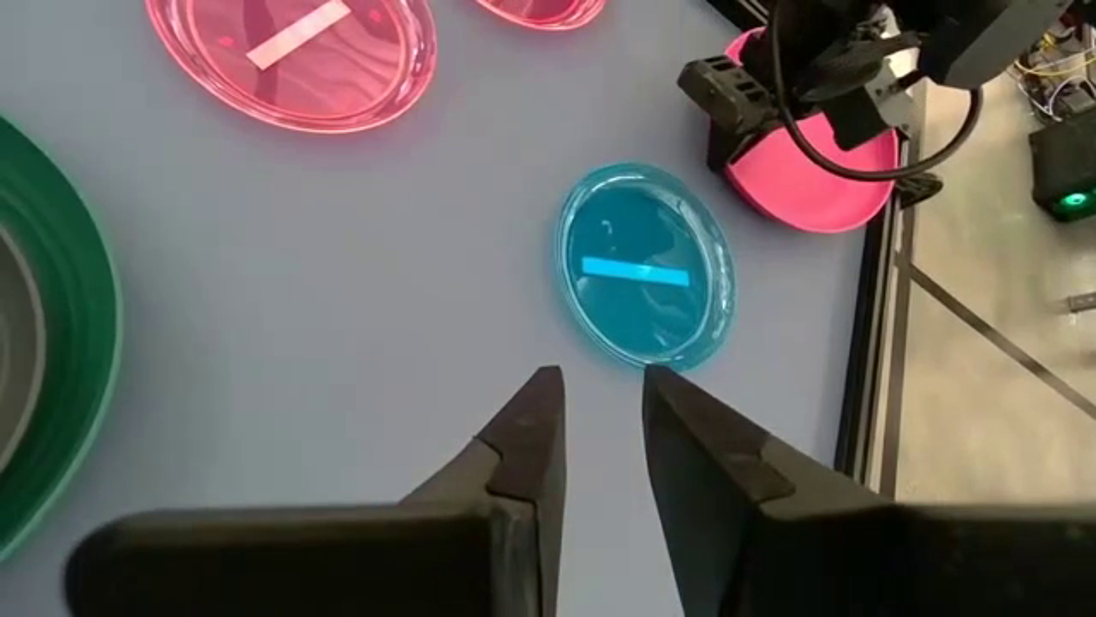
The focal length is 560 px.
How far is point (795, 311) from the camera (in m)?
0.48
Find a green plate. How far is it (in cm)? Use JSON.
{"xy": [47, 221], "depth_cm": 24.7}
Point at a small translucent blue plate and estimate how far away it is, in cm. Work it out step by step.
Position in the image: (644, 268)
Opposite edges: (585, 179), (705, 358)
Apparent size = √((705 − 585)² + (358 − 179)²) = 216 px
True size ≈ 15.7 cm
Depth = focal length × true size ÷ apparent size = 560 × 15.7 ÷ 216 = 40.7 cm
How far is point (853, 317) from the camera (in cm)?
51.4
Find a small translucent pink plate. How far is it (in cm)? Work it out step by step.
Position in the image: (321, 65)
Opposite edges: (182, 66), (434, 66)
Apparent size = 434 − 182 = 252 px
True size ≈ 14.5 cm
Depth = focal length × true size ÷ apparent size = 560 × 14.5 ÷ 252 = 32.2 cm
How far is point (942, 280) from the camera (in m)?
2.34
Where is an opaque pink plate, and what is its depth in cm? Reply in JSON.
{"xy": [819, 203], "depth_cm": 52.1}
